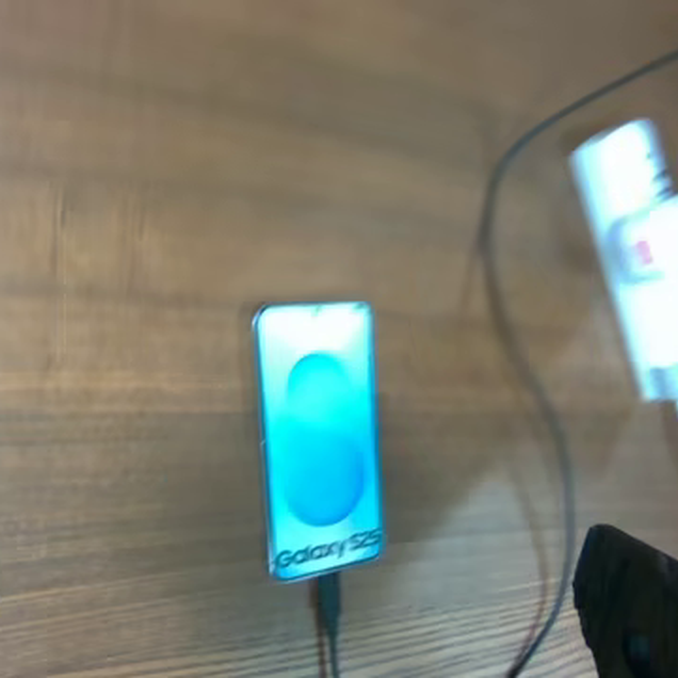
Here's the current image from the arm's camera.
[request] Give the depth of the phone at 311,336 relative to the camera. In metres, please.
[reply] 0.333 m.
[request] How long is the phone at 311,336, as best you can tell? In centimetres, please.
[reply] 14.6 cm.
